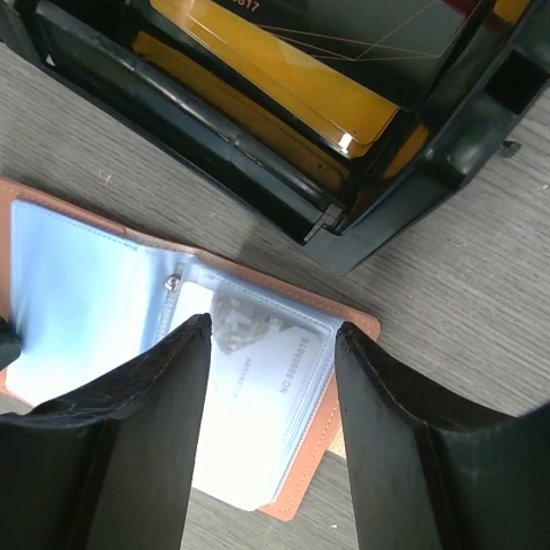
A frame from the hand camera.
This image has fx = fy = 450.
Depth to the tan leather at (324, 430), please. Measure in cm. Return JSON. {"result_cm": 18.0}
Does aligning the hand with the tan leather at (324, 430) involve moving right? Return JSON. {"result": true}
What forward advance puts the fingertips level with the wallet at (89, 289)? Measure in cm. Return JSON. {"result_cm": 2.6}
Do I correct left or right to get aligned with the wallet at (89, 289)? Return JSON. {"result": "left"}
